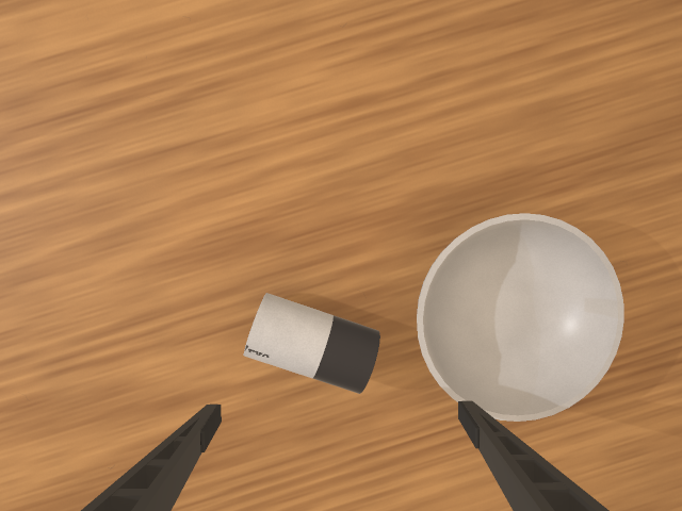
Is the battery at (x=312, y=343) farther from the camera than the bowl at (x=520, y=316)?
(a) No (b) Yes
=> a
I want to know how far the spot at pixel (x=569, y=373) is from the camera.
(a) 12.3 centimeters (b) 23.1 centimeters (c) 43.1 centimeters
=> b
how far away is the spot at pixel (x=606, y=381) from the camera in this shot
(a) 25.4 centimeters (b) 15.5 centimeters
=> a
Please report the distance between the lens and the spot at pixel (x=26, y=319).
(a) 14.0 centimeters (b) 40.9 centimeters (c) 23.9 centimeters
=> c
